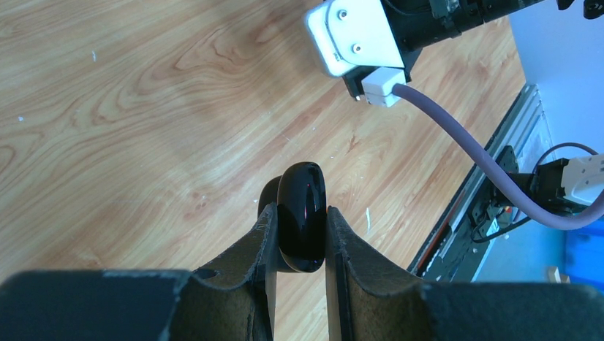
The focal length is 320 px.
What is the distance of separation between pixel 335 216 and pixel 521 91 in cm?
75.1

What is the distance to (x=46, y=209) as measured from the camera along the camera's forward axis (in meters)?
0.220

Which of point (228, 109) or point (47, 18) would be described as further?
point (228, 109)

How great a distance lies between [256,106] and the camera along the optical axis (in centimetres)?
31.1

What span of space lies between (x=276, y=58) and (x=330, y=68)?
6.07 inches

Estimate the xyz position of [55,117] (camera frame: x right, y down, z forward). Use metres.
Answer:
(-0.173, -0.037, 0.223)

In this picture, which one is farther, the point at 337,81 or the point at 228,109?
the point at 337,81

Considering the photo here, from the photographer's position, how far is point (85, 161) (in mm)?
232

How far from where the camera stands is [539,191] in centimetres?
49.8

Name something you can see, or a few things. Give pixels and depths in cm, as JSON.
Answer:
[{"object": "black case", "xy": [302, 205], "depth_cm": 13.8}]

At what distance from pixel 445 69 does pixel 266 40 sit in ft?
1.065

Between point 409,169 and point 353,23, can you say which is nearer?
point 353,23

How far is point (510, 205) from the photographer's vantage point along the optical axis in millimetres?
573

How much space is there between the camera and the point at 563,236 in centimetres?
83.3

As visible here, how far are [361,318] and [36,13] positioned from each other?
282 mm

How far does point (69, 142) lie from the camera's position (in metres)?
0.227

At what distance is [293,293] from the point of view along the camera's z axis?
1.109 feet

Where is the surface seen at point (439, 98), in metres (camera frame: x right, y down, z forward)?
(0.215, -0.113, 0.492)
